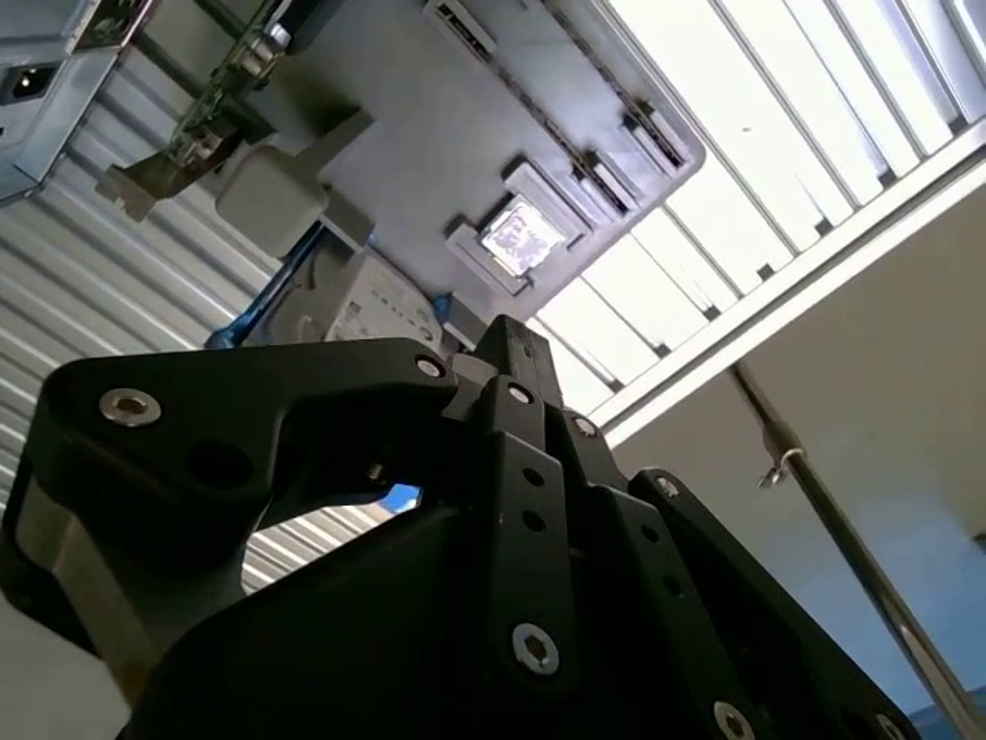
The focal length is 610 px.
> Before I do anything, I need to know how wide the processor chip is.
3.6 centimeters
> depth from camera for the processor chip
34.3 centimeters
